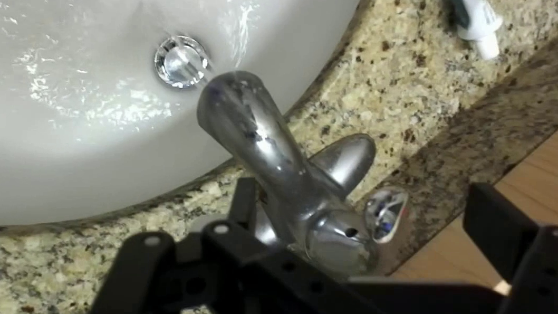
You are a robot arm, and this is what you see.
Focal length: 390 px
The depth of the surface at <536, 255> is 3.8 inches.
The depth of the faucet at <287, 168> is 8.7 inches.
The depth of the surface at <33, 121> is 12.9 inches.
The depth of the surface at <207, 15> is 14.7 inches.
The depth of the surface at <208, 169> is 12.0 inches.
